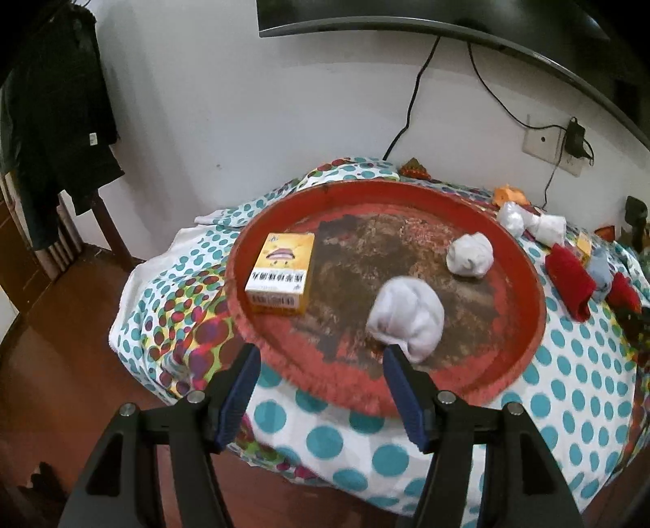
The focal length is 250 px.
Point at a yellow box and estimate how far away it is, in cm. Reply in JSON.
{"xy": [278, 281], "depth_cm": 20.8}
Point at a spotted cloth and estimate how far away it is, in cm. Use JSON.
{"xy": [278, 439], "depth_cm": 14.5}
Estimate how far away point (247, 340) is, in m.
0.159
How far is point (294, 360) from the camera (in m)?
0.187
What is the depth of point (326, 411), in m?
0.157
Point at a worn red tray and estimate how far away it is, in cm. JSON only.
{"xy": [378, 230], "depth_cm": 31.5}
